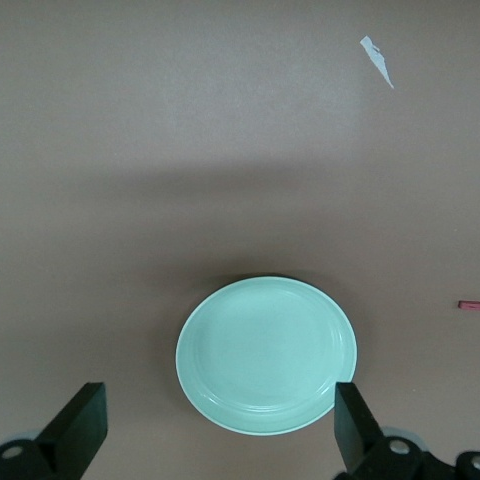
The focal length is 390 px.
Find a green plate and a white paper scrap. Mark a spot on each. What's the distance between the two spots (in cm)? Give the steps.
Green plate: pixel (266, 347), depth ≈ 43.9 cm
White paper scrap: pixel (373, 50), depth ≈ 36.3 cm
Difference across the image ≈ 31.5 cm
Depth difference = 43.9 - 36.3 = 7.6 cm
Distance = √(difference across the image² + depth difference²) = √(31.5² + 7.6²) = 32.4 cm
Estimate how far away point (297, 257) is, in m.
0.417
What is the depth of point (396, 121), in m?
0.382
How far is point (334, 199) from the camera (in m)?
0.401
